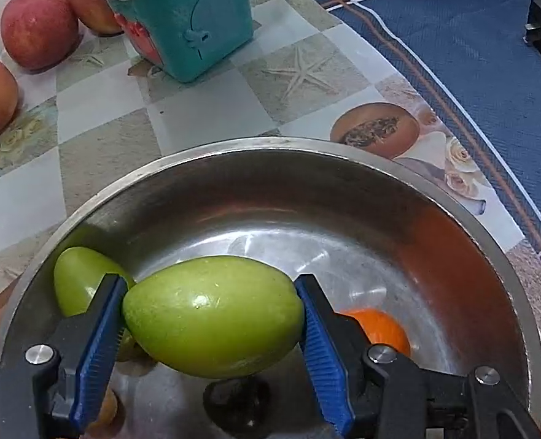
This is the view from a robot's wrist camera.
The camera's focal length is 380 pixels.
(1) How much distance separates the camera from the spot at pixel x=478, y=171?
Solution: Roughly 18cm
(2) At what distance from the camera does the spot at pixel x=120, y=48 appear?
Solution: Roughly 27cm
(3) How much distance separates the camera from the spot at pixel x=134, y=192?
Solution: Roughly 17cm
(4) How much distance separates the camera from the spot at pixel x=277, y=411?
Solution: Roughly 15cm
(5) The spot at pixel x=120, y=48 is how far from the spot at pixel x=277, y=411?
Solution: Roughly 28cm
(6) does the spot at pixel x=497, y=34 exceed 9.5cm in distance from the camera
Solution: Yes
